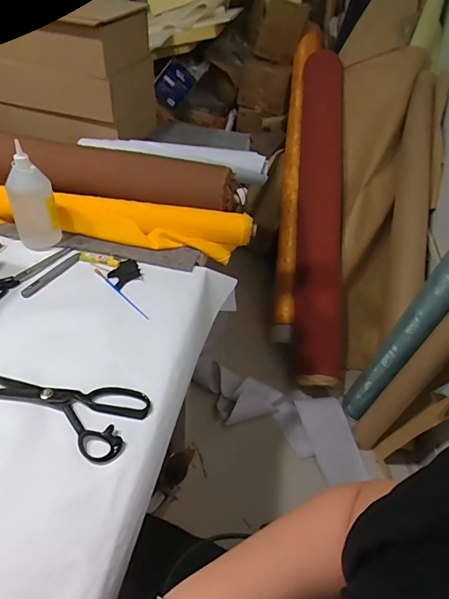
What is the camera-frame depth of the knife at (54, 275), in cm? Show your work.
Edge pixels: (22, 296), (80, 254)
Physical size across the line of sight ~ 13.2 cm
Size in pixels = sqrt((80 - 22)**2 + (296 - 254)**2) = 72 px
Focal length ~ 410 px
Depth = focal length * physical size / size in pixels = 410 * 13.2 / 72 = 75.2 cm
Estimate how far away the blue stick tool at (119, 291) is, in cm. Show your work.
Edge pixels: (94, 269), (148, 320)
Physical size across the line of sight ~ 13.2 cm
Size in pixels = sqrt((148 - 94)**2 + (320 - 269)**2) = 74 px
Depth = focal length * physical size / size in pixels = 410 * 13.2 / 74 = 73.1 cm
